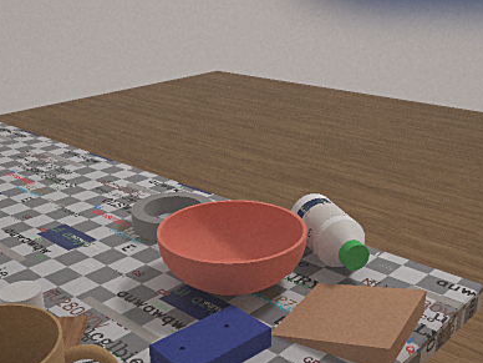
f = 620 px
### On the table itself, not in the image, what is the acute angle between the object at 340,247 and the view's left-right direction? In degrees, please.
72

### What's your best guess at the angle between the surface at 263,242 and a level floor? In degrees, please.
44

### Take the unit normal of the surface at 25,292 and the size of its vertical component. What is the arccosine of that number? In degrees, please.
1

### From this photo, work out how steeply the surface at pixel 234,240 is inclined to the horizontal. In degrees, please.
43

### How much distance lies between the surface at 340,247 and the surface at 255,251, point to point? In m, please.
0.102

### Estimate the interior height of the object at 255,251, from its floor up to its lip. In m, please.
0.055

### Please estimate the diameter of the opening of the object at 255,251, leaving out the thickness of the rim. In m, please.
0.150

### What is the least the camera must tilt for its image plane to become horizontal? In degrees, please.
70

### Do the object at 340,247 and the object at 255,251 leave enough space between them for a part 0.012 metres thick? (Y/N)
Y.

